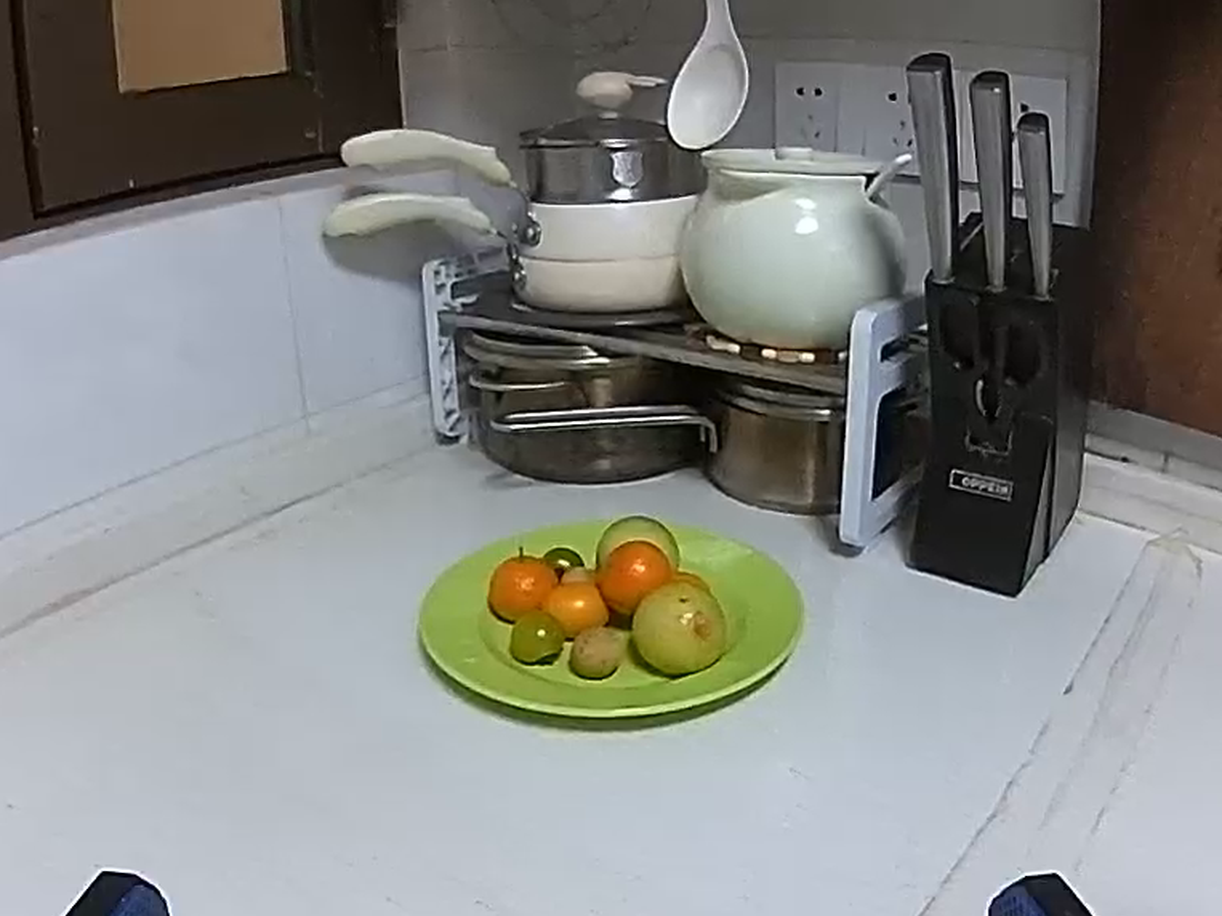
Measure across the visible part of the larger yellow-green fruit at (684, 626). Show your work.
Real size ~ 5.2 cm
Opposite edges: (635, 654), (722, 606)
Size in the image = sqrt((722 - 635)**2 + (654 - 606)**2) = 99 px
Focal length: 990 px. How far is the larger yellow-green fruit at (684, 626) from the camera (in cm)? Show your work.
Distance = focal length * real size / size in the image = 990 * 5.2 / 99 = 52.0 cm
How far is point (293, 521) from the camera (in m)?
0.74
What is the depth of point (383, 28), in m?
0.77
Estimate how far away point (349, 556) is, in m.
0.68
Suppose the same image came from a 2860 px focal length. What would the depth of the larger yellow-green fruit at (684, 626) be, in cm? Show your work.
Distance = focal length * real size / size in the image = 2860 * 5.2 / 99 = 150.2 cm
